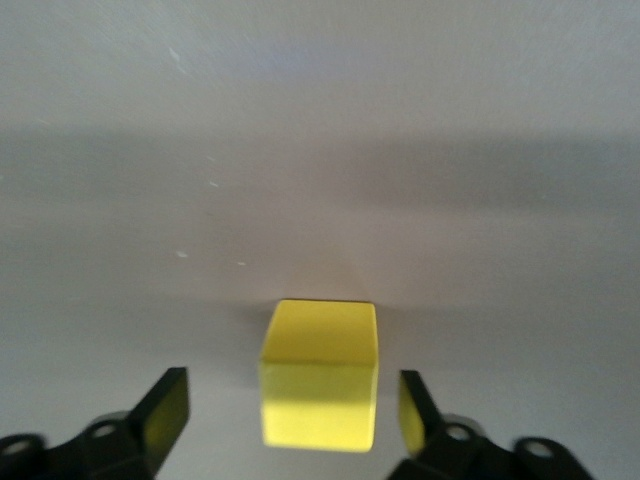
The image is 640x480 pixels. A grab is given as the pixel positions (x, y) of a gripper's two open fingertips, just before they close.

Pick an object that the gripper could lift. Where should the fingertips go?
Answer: [[253, 358], [396, 366]]

